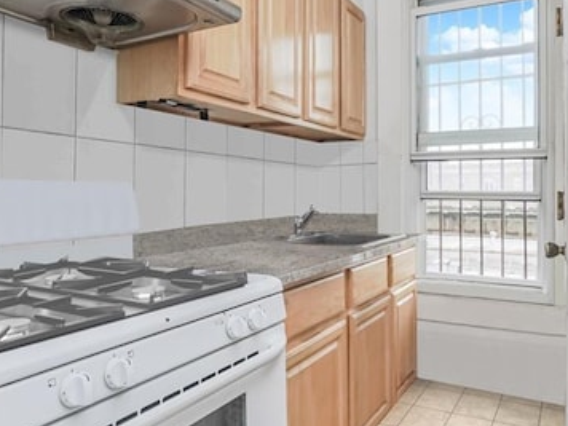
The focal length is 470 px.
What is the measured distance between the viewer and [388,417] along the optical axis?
237 cm

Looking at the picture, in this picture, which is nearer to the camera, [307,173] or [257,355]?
[257,355]

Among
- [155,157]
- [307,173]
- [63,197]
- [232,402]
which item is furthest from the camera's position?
[307,173]

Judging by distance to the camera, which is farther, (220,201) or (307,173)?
(307,173)

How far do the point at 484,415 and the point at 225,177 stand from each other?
1.74 meters

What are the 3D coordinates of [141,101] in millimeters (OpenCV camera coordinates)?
(-474, -377, 1592)

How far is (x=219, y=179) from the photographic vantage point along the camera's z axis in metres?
2.08

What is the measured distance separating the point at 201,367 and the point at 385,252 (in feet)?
4.39

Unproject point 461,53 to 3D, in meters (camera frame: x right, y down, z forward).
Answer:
(1.08, -0.97, 2.76)

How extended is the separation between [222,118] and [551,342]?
2060 millimetres

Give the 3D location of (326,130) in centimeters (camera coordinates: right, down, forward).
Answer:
(22, -43, 240)

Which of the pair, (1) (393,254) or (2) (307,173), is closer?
(1) (393,254)

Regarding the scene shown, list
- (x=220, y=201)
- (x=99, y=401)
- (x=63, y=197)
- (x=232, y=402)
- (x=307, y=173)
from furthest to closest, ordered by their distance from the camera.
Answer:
1. (x=307, y=173)
2. (x=220, y=201)
3. (x=63, y=197)
4. (x=232, y=402)
5. (x=99, y=401)

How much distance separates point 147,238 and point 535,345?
210 cm

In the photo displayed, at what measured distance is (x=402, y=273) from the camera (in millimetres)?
2459

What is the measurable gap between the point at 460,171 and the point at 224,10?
1958mm

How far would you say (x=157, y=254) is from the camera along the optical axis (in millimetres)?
1766

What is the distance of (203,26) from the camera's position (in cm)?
142

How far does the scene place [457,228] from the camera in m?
2.85

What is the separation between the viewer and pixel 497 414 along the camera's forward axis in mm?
2385

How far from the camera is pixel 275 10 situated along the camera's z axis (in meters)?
1.94

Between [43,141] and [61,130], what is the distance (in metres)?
0.07

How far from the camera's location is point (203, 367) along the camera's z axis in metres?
1.04
